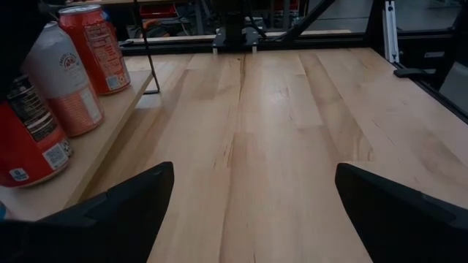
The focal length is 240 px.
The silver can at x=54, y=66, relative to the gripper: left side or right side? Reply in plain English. To grasp the silver can at x=54, y=66, the jaws have to slide left.
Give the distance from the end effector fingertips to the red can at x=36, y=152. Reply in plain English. Straight-line range from the fingertips to the red can at x=36, y=152: 21.2 cm.
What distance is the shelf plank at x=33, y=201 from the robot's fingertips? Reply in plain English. Distance from the fingertips to the shelf plank at x=33, y=201: 21.9 cm.
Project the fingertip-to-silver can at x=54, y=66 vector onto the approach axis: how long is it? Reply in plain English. Moving straight along its axis, the tool tip reaches the level of the silver can at x=54, y=66 after 15.3 cm.
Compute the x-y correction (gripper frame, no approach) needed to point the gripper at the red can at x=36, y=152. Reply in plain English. Aligning the claw with the red can at x=36, y=152 in the gripper's frame takes 18.8 cm left and 3.2 cm down.
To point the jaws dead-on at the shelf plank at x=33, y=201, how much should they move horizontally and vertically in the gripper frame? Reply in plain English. The sideways and vertical offset from the gripper's axis to the shelf plank at x=33, y=201 is 19.1 cm left and 7.3 cm down.
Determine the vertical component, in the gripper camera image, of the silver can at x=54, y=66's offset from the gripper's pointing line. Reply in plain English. The tool-frame vertical offset from the gripper line to the silver can at x=54, y=66 comes out to 3.8 cm up.
